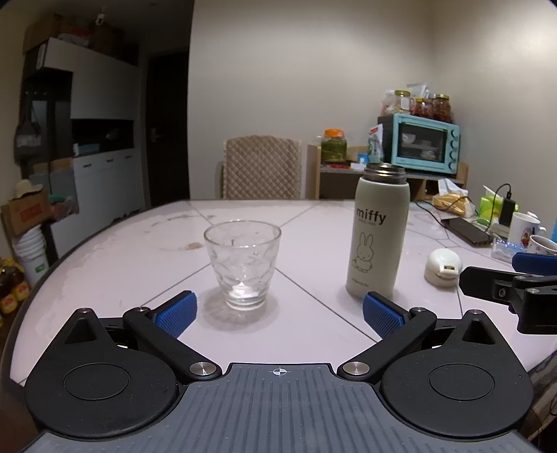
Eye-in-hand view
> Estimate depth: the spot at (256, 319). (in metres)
0.28m.
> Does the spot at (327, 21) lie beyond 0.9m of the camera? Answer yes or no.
Yes.
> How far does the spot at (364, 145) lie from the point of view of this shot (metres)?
1.49m.
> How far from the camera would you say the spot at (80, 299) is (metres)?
0.28m.
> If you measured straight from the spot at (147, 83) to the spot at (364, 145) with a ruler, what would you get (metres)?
2.78m.
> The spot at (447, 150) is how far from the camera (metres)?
1.22m.
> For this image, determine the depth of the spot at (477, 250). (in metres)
0.46m.
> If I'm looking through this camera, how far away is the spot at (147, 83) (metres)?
2.62m.
